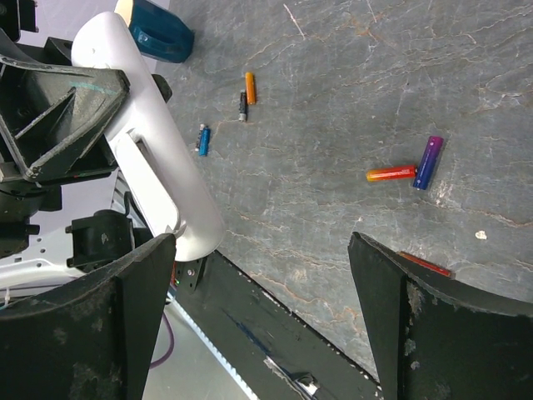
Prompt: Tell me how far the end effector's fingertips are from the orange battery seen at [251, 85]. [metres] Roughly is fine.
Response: 0.32 metres in a straight line.

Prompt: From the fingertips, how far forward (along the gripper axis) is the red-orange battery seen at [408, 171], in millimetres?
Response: About 106 millimetres along the axis.

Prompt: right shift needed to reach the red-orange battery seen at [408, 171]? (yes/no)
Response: Yes

